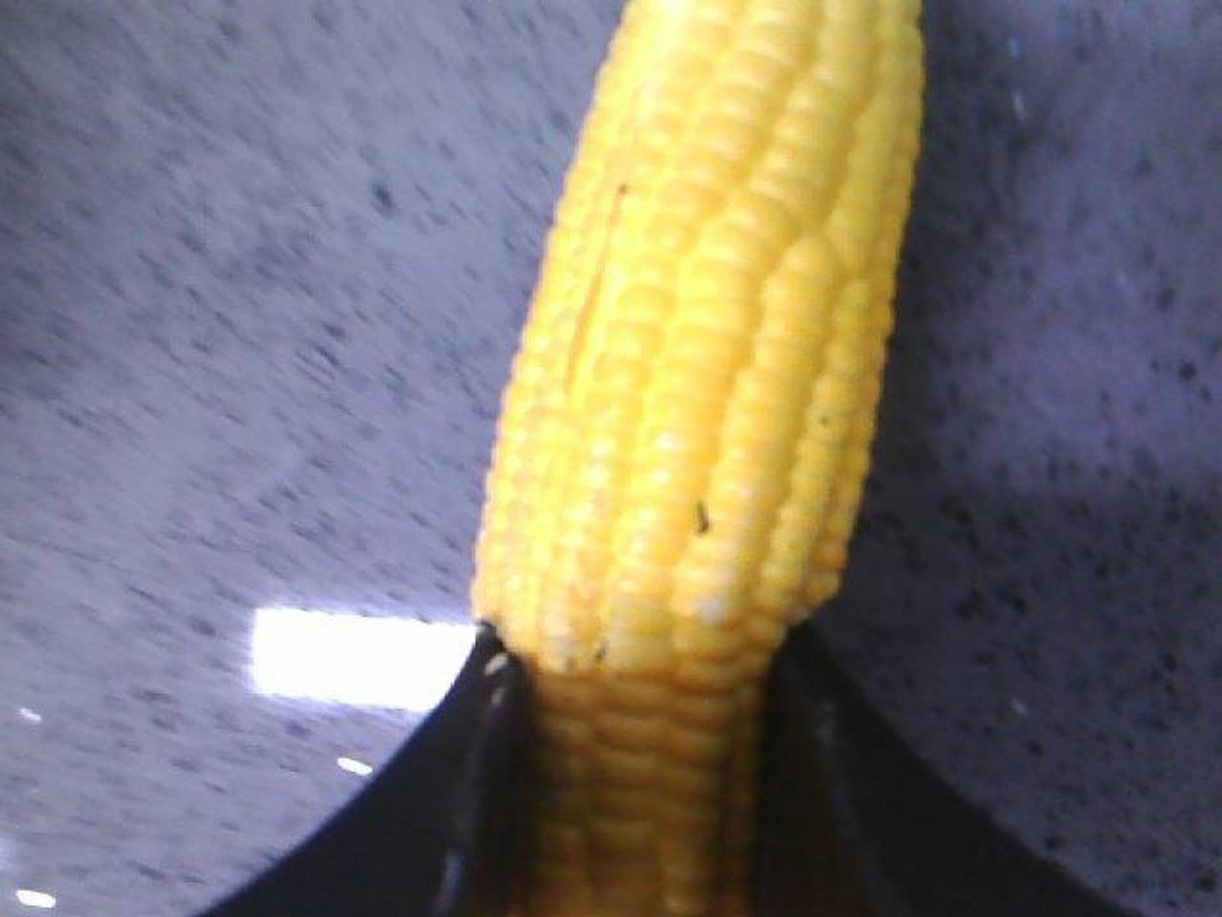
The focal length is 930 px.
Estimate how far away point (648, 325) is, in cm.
9.7
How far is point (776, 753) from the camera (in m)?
0.085
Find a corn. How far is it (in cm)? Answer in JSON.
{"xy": [680, 459], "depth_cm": 9.4}
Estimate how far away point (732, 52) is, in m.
0.099
